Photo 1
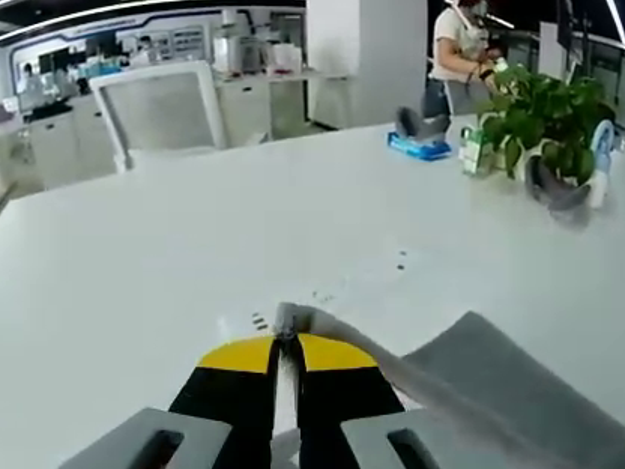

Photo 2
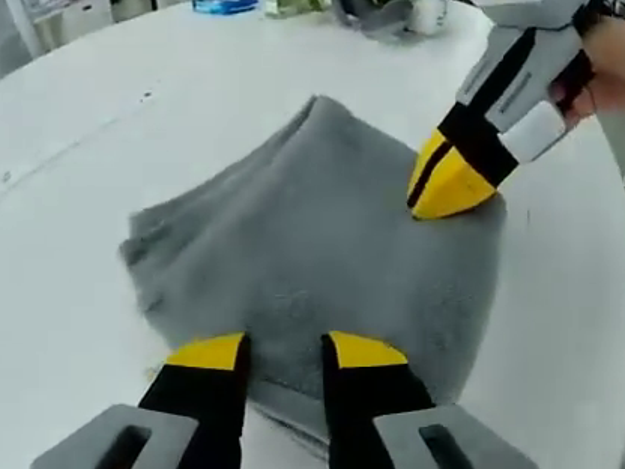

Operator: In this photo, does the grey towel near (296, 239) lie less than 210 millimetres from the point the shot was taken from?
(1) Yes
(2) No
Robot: (1)
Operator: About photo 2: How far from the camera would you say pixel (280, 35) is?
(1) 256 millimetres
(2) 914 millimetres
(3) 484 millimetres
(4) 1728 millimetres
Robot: (3)
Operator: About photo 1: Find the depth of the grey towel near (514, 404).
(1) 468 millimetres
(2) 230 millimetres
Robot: (2)
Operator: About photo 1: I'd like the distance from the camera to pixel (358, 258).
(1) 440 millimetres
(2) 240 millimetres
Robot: (1)
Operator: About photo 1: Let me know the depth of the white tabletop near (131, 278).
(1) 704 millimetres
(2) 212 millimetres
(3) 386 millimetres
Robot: (3)
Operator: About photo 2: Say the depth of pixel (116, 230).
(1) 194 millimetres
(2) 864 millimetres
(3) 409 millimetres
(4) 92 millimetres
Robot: (1)
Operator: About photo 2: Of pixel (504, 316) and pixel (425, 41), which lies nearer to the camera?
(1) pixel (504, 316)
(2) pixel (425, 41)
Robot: (1)
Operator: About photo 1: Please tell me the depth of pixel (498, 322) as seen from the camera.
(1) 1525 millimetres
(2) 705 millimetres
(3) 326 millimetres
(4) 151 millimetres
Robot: (3)
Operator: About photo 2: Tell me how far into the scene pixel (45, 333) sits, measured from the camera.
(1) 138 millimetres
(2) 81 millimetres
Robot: (1)
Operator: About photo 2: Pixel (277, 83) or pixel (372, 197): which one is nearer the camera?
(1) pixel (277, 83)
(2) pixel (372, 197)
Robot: (2)
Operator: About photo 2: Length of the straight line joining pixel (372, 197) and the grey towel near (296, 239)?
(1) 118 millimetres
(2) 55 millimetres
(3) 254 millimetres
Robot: (2)
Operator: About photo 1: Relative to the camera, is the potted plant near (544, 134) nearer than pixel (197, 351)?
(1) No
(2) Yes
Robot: (1)
